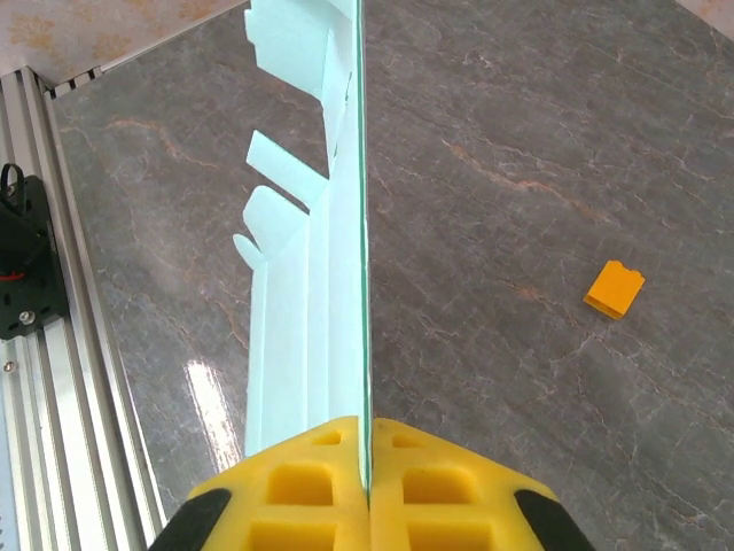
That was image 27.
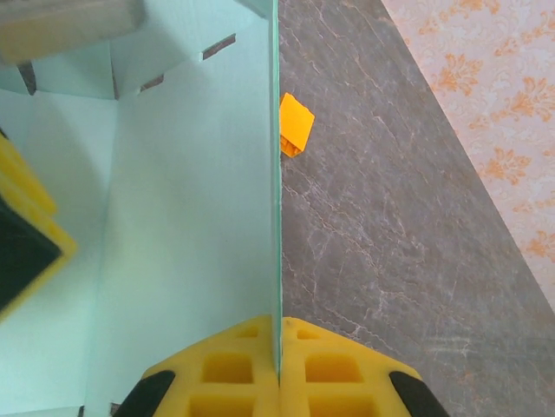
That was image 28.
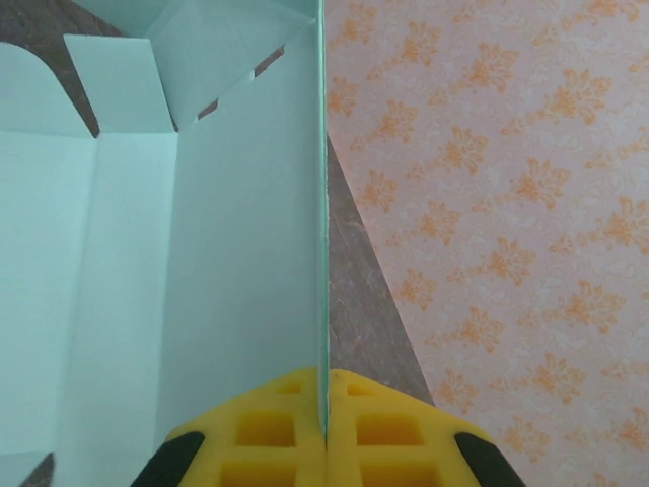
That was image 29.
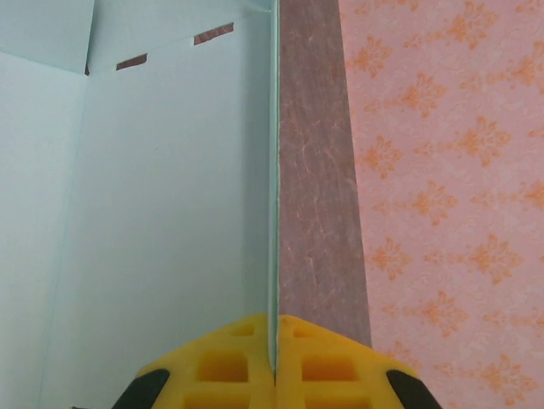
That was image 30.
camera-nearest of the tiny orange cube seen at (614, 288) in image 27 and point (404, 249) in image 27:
the tiny orange cube seen at (614, 288) in image 27
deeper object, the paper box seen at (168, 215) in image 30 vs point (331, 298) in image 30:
point (331, 298) in image 30
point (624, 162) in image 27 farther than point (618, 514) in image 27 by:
111 mm
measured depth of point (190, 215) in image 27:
482 mm
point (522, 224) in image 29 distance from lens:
451 mm
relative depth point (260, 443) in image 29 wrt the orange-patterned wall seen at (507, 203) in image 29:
-384 mm
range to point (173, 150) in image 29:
198 mm
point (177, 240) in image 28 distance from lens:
130 mm
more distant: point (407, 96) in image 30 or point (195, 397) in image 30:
point (407, 96) in image 30
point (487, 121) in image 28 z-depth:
447 mm
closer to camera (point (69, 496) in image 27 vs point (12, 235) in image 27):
point (69, 496) in image 27
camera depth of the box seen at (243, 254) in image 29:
150 mm
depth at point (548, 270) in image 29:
443 mm
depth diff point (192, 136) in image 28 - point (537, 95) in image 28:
-267 mm
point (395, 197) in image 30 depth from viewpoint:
467 mm
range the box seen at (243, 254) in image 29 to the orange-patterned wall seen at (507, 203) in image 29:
392 mm
